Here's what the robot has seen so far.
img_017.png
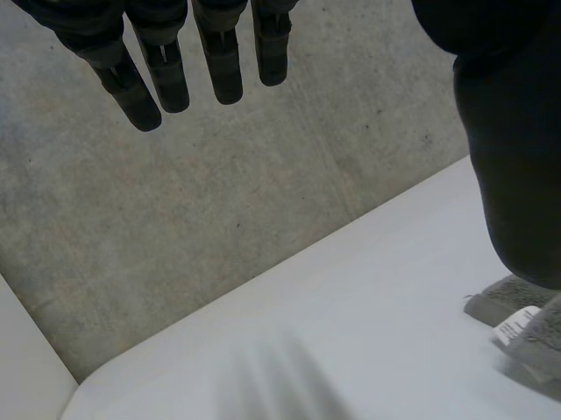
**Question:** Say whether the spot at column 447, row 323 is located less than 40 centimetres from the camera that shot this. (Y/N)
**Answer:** Y.

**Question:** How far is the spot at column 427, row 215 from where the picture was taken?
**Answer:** 52.3 centimetres.

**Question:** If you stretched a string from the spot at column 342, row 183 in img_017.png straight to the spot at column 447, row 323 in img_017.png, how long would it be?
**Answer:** 40.9 centimetres.

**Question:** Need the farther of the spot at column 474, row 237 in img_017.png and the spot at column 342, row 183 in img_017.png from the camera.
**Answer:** The spot at column 342, row 183 in img_017.png.

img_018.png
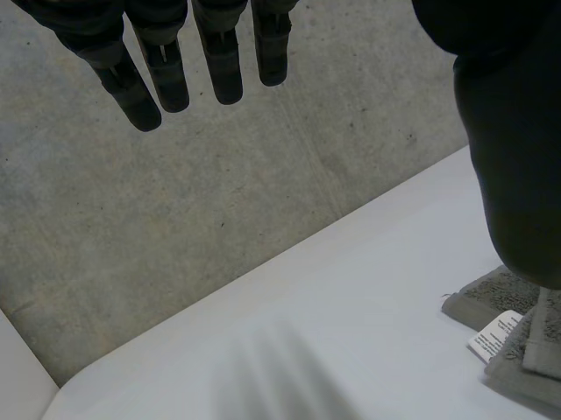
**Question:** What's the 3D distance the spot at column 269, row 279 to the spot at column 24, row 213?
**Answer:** 39.6 centimetres.

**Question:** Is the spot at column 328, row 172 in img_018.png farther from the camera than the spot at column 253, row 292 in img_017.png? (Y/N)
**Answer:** Y.

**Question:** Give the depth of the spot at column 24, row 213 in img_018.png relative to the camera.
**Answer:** 53.2 centimetres.

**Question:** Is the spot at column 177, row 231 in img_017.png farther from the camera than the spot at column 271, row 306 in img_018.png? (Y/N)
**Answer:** Y.

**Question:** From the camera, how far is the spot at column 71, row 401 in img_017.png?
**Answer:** 50.8 centimetres.

